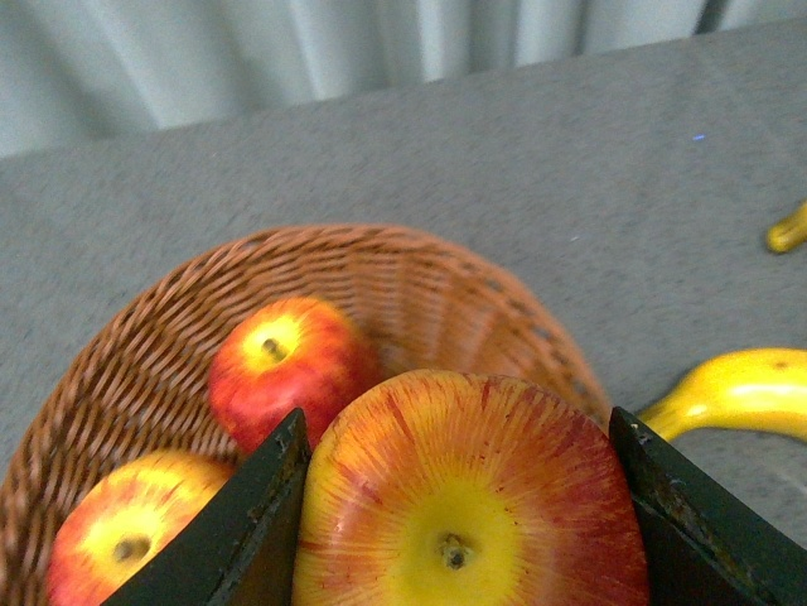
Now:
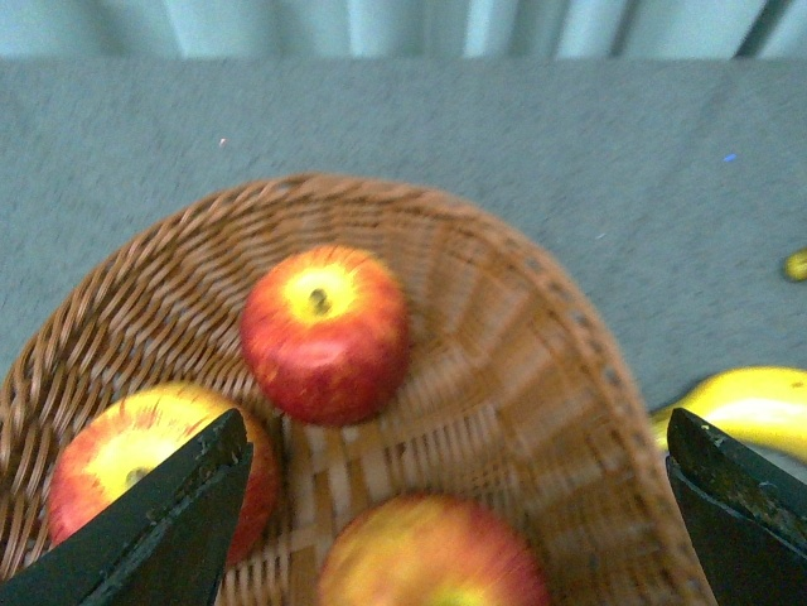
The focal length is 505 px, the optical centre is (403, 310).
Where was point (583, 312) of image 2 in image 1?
[545, 326]
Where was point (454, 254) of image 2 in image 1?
[419, 284]
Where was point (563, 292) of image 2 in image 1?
[523, 309]
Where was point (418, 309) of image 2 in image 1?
[396, 341]
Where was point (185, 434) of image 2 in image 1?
[164, 501]
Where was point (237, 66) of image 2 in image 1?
[210, 128]
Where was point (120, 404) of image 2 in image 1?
[104, 480]
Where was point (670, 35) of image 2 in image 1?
[625, 25]
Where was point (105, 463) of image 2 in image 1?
[93, 540]
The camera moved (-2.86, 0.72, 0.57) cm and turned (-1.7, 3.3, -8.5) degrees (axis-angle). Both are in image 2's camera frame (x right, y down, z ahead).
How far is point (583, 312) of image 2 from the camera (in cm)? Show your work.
In image 1: (545, 326)
Lens distortion: small
Without the rotation = (545, 326) rotated by (1.7, -3.3, 8.5) degrees = (511, 329)
Parallax in x = 511 - 583 = -72 px
Pixels from centre = 511 - 403 = 108 px
Depth = (focal length * move right - pixels from centre * move ahead) / parallax = (505 * (-2.86) - 108 * 0.57) / (-72) = (-1444.3 - 61.56) / (-72) = -1505.86 / (-72) = 20.9 cm
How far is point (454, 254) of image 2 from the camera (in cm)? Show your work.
In image 1: (419, 284)
Lens distortion: small
Without the rotation = (419, 284) rotated by (1.7, -3.3, 8.5) degrees = (395, 270)
Parallax in x = 395 - 454 = -59 px
Pixels from centre = 395 - 403 = -8 px
Depth = (focal length * move right - pixels from centre * move ahead) / parallax = (505 * (-2.86) - (-8) * 0.57) / (-59) = (-1444.3 - (-4.56)) / (-59) = -1439.74 / (-59) = 24.4 cm
